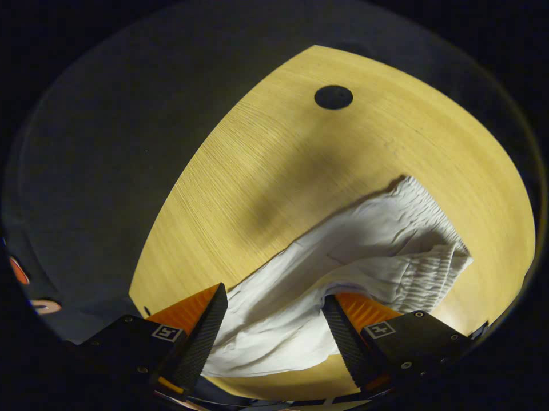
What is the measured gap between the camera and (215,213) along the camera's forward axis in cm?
30.7

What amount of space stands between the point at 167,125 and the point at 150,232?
13.47 inches

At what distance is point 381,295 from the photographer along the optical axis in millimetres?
157

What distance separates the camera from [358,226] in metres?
0.20

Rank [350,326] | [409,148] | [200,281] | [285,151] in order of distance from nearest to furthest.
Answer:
[350,326] < [409,148] < [285,151] < [200,281]

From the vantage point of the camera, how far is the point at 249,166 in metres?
0.28

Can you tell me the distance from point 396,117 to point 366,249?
20.8 centimetres

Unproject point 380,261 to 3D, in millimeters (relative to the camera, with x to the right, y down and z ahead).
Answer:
(118, 70, 170)

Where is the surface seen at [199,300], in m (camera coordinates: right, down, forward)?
(-0.054, 0.077, 0.107)

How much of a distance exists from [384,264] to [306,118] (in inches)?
9.69

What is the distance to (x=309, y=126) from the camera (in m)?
0.24

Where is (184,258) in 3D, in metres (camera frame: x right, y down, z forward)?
(-0.193, 0.130, 0.344)

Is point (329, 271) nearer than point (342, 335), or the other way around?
point (342, 335)

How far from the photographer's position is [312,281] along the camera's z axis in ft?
0.70

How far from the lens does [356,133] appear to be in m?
0.21

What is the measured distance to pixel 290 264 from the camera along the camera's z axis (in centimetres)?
23.0

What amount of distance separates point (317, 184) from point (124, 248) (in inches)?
20.38

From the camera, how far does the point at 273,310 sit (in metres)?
0.23

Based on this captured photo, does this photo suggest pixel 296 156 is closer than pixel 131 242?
Yes

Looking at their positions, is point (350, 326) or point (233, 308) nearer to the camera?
point (350, 326)

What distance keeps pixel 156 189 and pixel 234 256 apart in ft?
0.77

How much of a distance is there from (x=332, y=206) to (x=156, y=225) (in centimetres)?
42.5

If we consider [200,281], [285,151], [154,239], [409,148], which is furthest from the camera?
[154,239]
